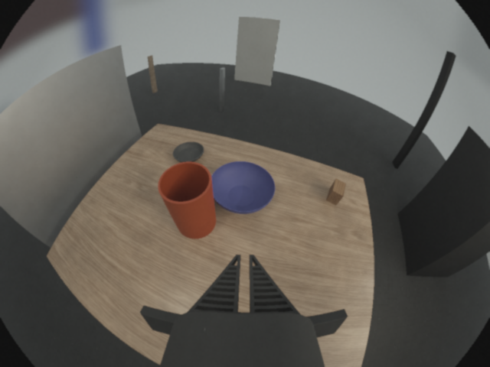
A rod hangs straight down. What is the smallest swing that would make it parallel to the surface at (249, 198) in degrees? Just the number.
89

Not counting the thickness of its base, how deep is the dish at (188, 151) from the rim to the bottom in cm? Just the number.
1.2

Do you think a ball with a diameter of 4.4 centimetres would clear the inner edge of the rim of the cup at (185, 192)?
yes

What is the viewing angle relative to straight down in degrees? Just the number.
41

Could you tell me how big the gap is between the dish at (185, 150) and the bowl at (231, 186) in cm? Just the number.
8.3

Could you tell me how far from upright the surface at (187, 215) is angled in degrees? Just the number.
0

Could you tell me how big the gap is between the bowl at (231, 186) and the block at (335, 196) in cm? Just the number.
13.3

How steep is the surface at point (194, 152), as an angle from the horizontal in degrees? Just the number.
2

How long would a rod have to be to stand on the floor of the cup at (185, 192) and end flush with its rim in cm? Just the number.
10.6

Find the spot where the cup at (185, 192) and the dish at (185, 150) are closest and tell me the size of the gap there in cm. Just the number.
11.3

